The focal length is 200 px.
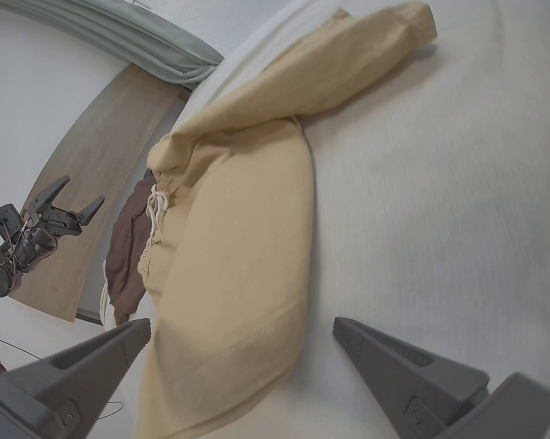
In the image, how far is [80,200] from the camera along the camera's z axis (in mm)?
610

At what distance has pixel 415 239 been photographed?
3.11 inches

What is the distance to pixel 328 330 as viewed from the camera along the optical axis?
0.087 m

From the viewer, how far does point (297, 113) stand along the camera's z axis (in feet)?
0.519

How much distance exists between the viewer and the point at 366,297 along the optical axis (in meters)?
0.083

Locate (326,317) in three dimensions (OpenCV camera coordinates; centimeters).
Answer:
(2.6, 4.7, 9.1)

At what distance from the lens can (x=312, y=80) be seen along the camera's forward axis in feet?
0.428

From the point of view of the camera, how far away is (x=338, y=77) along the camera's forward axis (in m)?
0.125

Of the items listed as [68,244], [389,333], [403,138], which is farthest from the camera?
[68,244]

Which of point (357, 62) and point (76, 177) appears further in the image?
point (76, 177)

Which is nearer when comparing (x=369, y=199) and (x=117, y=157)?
(x=369, y=199)

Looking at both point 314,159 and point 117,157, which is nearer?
point 314,159

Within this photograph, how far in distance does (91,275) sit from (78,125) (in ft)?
2.406

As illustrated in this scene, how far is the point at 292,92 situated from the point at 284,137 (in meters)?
0.036

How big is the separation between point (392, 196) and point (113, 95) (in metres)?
1.318

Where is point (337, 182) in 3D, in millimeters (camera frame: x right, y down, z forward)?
(39, -22, 120)

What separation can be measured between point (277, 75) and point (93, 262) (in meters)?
0.964

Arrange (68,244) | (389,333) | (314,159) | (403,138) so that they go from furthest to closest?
1. (68,244)
2. (314,159)
3. (403,138)
4. (389,333)

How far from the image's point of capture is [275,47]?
13.07 inches

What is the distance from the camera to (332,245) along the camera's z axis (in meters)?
0.106

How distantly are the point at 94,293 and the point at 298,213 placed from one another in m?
0.972

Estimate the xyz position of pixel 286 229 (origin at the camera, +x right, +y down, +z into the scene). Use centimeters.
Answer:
(0.6, 0.5, 11.2)

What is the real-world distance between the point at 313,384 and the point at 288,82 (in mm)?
190
